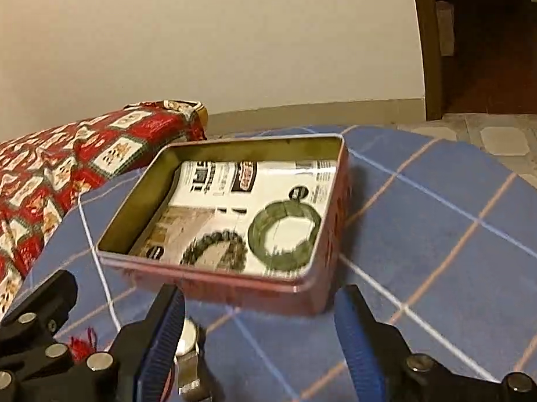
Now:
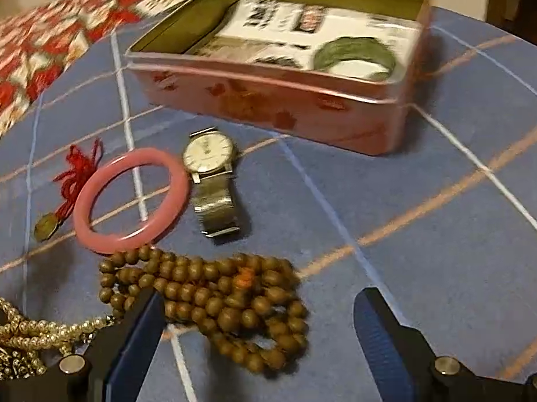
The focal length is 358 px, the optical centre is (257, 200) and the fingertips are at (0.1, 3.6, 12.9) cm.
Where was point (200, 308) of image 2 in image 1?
out of view
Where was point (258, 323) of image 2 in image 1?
out of view
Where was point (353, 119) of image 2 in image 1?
[285, 299]
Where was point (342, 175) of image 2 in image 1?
[285, 342]
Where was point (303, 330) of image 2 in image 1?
out of view
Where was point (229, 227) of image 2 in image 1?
[206, 398]
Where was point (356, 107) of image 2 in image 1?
[285, 295]
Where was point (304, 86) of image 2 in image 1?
[243, 282]
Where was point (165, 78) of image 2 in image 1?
[133, 271]
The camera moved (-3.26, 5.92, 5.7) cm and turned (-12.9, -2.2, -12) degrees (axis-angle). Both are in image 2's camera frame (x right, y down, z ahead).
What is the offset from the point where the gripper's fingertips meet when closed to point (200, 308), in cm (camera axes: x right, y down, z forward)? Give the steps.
Same point in image 1: out of view, so can't triangulate
Depth by eye ≈ 13.9 cm
Right of the camera ≈ -2.3 cm
Down from the camera ≈ 4.4 cm
From the fingertips = (right, down, depth) - fingertips = (-2.3, 4.4, 13.9) - (0.1, 3.6, 12.9) = (-2.4, 0.8, 1.0) cm
Would closing now pinch that exact spot? maybe
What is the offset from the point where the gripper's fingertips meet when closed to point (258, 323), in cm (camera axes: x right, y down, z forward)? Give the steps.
Same point in image 1: out of view, so can't triangulate
Depth by eye ≈ 13.6 cm
Right of the camera ≈ 0.0 cm
Down from the camera ≈ 4.9 cm
From the fingertips = (right, down, depth) - fingertips = (0.0, 4.9, 13.6) - (0.1, 3.6, 12.9) = (-0.1, 1.3, 0.7) cm
Would closing now pinch that exact spot? maybe
